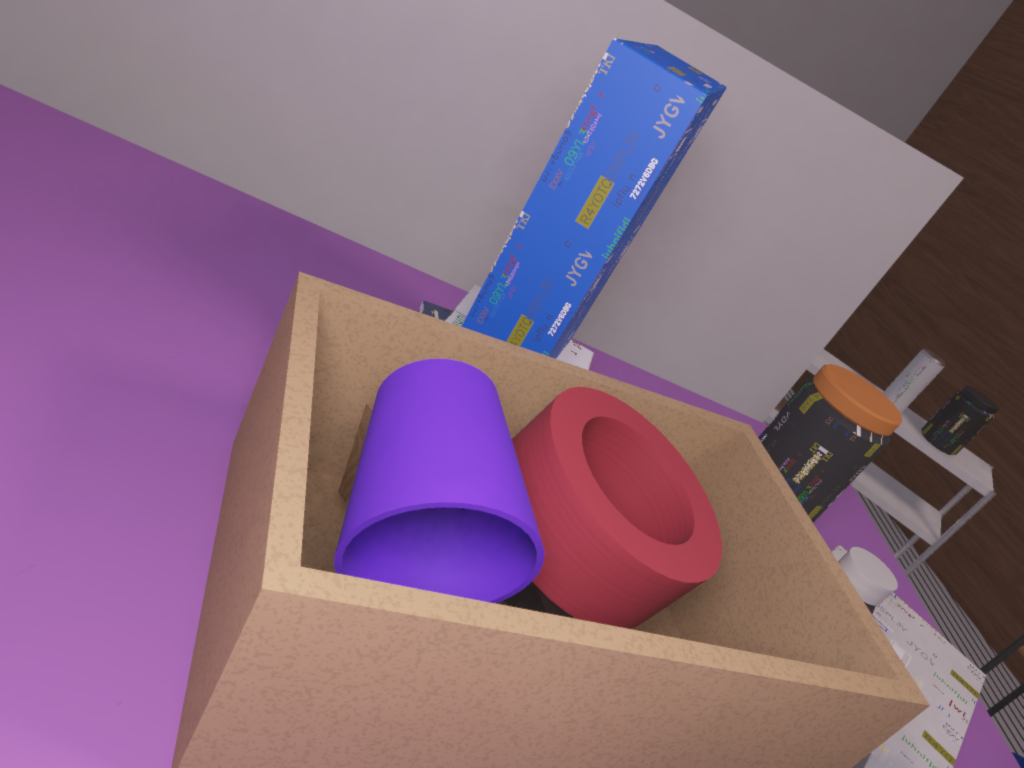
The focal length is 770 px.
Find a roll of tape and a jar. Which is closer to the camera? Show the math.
Roll of tape: at (588, 527), depth ≈ 33.7 cm
Jar: at (829, 435), depth ≈ 58.7 cm
Comparison: 33.7 < 58.7
Closer: roll of tape
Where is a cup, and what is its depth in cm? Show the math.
Position in the image: (436, 464)
Edge pixels: (359, 460), (526, 491)
Size in the image = √((526 - 359)² + (491 - 460)²) = 170 px
True size ≈ 6.8 cm
Distance from the camera = focal length × true size / size in the image = 770 × 6.8 / 170 = 30.8 cm
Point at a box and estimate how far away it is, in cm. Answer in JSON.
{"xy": [593, 195], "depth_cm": 44.6}
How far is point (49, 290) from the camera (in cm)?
47.5
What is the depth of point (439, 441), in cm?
29.5
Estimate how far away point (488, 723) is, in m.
0.296
